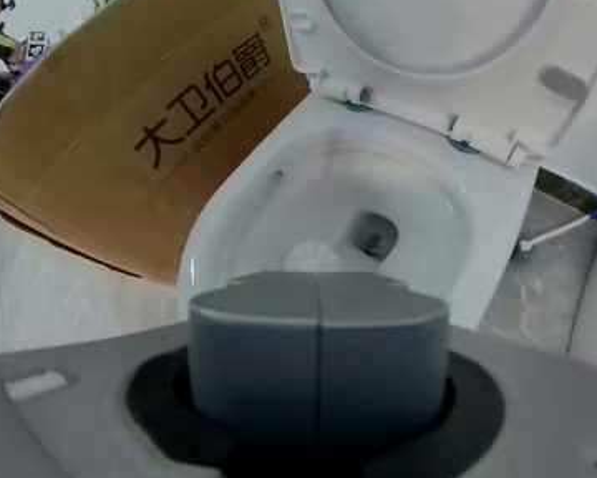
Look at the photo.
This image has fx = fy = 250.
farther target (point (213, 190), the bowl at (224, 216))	point (213, 190)
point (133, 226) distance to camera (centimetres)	47.4
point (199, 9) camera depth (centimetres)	30.6
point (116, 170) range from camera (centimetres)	38.7
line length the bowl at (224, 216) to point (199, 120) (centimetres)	24.8
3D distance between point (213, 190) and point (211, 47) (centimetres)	31.8
